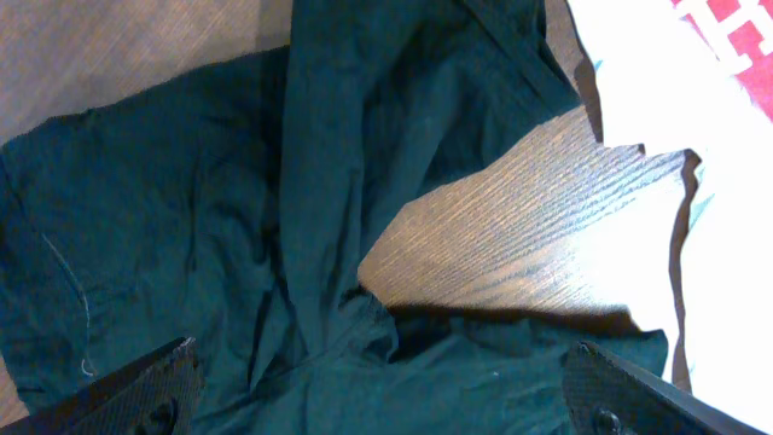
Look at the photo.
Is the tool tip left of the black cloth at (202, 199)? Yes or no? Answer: no
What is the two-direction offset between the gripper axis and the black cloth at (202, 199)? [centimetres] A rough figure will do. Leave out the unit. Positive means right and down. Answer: [-14, 4]
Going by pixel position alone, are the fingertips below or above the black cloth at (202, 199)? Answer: below
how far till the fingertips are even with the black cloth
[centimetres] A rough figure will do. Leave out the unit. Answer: 20
